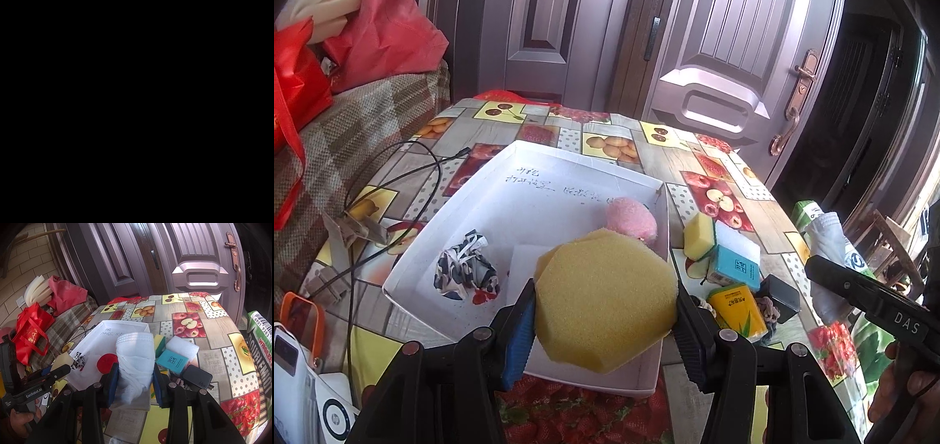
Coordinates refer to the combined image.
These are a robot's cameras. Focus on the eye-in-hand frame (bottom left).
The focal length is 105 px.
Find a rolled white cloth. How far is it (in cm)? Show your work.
Location: (134, 359)
Endpoints: (118, 367), (153, 369)
Size in the image = √((153 - 118)² + (369 - 367)²) = 35 px
True size ≈ 3.5 cm
Distance from the camera = focal length × true size / size in the image = 105 × 3.5 / 35 = 10.5 cm
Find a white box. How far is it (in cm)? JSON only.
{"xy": [123, 324], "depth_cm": 44.6}
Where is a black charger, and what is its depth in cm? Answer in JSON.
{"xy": [198, 378], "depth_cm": 18.1}
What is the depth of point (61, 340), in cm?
60.1
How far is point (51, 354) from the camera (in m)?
0.53
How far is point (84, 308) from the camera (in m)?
0.74
